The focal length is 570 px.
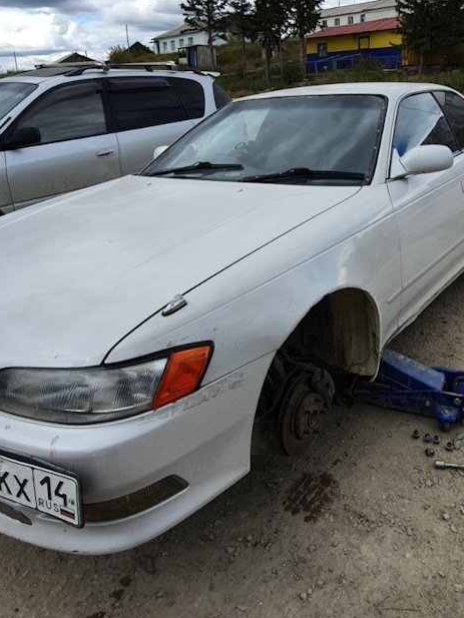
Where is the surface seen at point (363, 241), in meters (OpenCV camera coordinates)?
(0.52, -0.28, 2.19)

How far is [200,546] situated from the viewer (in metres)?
2.19

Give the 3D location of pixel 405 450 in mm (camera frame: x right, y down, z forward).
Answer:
(754, 586, 2493)

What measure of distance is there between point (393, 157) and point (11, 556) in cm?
220

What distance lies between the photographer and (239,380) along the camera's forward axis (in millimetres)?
1778

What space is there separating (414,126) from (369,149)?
0.55m

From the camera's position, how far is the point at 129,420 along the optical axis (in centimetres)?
161

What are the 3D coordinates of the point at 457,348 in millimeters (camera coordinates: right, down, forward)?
(1276, 203, 3148)

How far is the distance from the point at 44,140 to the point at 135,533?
3.97 meters

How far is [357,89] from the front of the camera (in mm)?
3048

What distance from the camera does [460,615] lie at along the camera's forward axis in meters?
1.80

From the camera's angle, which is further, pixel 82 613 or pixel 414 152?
pixel 414 152

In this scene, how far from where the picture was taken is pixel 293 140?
2.83 m

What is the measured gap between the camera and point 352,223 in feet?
7.14

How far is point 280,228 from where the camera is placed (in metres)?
2.05

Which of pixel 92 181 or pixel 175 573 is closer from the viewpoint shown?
pixel 175 573

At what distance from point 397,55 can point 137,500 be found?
1691 inches

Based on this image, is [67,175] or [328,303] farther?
[67,175]

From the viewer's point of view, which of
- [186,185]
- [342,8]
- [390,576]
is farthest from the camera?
[342,8]

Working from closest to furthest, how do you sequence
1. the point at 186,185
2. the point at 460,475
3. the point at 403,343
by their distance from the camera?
the point at 460,475
the point at 186,185
the point at 403,343

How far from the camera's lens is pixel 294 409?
2.24m

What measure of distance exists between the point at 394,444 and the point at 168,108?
4.23 metres

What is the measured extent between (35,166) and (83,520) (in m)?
3.71
